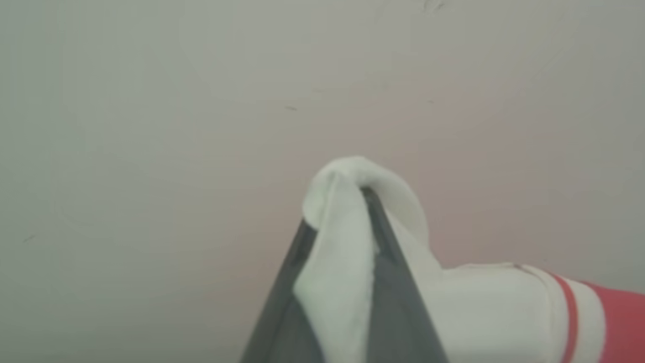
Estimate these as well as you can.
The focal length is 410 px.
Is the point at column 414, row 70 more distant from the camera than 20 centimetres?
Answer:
yes
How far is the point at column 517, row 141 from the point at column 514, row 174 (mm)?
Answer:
Somewhere around 33 millimetres.
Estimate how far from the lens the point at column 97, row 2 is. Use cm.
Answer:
The camera is 30 centimetres from the point at column 97, row 2.
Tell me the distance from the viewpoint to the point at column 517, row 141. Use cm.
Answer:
Its depth is about 37 centimetres.
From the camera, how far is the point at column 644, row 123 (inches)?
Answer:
15 inches.
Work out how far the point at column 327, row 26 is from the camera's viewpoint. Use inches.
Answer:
Approximately 13 inches.
